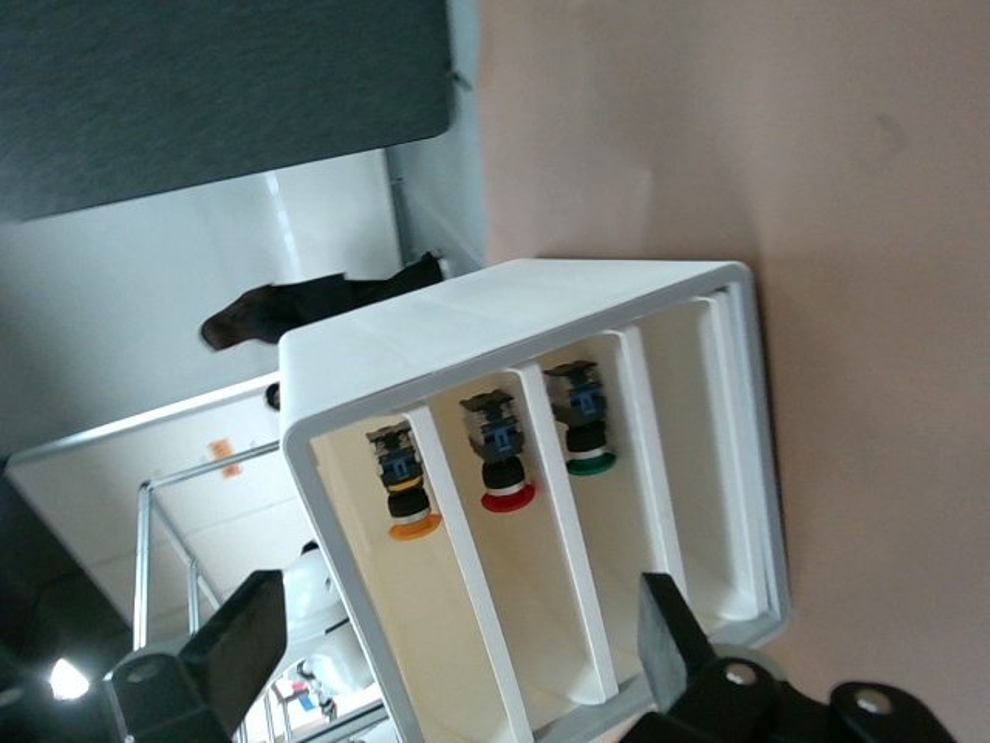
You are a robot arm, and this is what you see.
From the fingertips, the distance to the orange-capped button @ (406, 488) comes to 25.1 cm.
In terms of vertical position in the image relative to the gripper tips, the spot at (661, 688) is further down.
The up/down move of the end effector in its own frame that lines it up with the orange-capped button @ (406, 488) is 3.4 cm down.
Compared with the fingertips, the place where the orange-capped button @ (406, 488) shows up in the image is higher.
